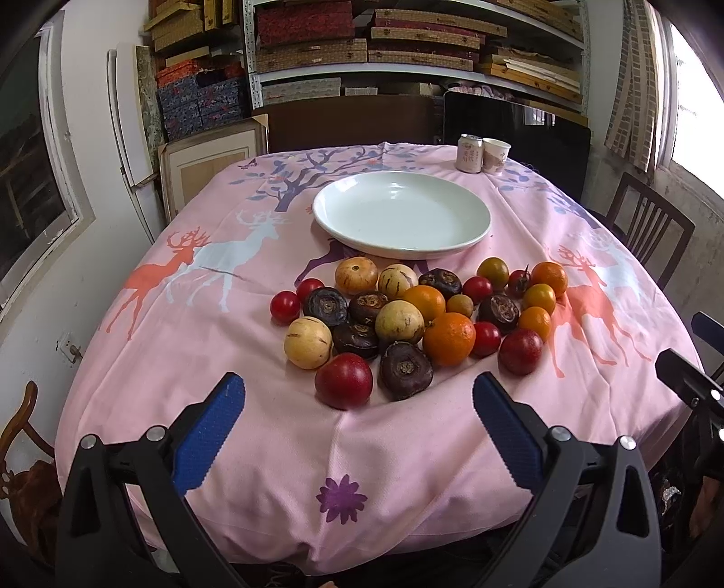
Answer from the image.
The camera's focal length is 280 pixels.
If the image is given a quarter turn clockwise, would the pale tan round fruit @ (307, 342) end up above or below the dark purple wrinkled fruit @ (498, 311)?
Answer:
above
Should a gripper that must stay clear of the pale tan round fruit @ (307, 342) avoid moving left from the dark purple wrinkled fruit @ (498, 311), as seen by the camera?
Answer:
yes
